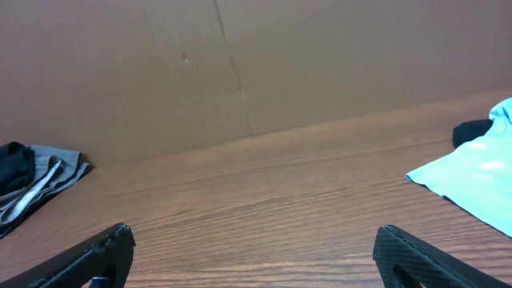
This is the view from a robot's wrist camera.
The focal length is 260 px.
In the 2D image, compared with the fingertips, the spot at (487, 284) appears lower.
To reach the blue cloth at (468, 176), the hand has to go right.
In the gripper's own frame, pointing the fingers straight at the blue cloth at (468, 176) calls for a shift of 28 cm to the right and 11 cm down.
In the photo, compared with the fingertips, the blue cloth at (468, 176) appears higher.
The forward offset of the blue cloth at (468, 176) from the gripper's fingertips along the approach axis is 22 cm.
